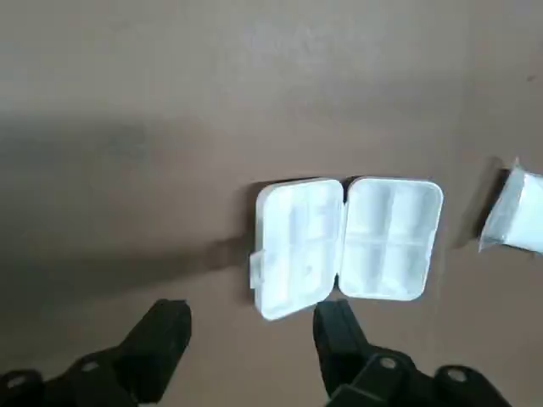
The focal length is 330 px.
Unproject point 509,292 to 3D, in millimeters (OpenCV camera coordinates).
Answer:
(270, 98, 373)

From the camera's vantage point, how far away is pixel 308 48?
234 millimetres

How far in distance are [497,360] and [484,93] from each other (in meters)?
0.332

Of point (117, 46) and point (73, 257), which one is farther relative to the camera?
point (73, 257)

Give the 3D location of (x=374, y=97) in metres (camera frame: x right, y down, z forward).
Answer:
(0.080, -0.087, 0.259)

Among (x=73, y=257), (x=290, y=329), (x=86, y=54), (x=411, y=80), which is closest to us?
(x=86, y=54)

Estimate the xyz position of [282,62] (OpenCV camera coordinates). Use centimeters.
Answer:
(0.6, -10.3, 23.3)

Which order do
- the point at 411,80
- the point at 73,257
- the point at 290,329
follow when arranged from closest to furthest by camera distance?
the point at 73,257 → the point at 411,80 → the point at 290,329

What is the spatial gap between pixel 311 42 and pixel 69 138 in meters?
0.178

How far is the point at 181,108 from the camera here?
0.226 meters

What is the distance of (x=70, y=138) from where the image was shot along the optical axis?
215mm

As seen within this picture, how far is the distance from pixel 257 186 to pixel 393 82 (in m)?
0.136

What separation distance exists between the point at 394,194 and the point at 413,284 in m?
0.085

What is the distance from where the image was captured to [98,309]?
25.6cm

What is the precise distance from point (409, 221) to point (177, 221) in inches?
7.42

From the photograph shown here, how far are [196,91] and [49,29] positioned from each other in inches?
3.55

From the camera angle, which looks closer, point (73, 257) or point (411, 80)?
point (73, 257)

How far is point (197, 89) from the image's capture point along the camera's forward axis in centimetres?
22.5

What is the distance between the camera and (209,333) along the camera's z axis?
0.947 ft

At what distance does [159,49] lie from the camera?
211mm

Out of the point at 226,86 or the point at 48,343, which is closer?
the point at 226,86

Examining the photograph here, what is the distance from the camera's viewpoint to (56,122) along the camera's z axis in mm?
210

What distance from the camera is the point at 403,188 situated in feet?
0.875
